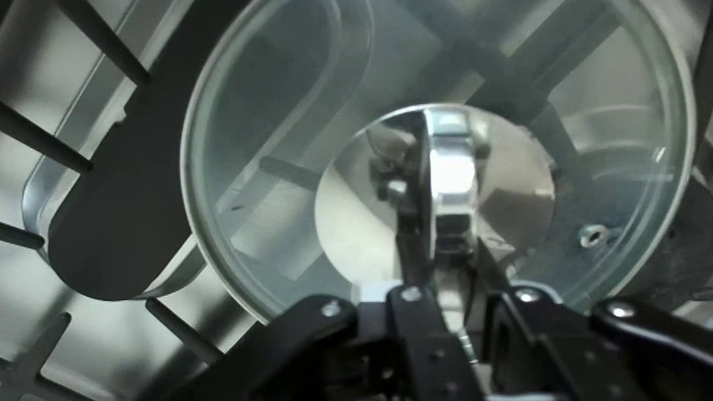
Q: Quick one: the spot at (262, 63) or the grates at pixel (70, 5), which is farther out from the camera?
A: The grates at pixel (70, 5)
Q: What's the camera's distance to the spot at (153, 364)?
A: 42.2 centimeters
Q: Report the depth value at the spot at (589, 326).
A: 11.3 centimeters
Q: What's the length of the vector from the grates at pixel (70, 5) to the spot at (262, 63)?
A: 9.8 centimeters
Q: camera to the spot at (379, 228) distance pls
A: 18.1 centimeters
Q: The spot at (331, 393) is less than 20 centimeters from camera, true? Answer yes or no.
A: Yes
Q: Tell me the distance from the camera to the spot at (651, 314).
A: 12.0 centimeters
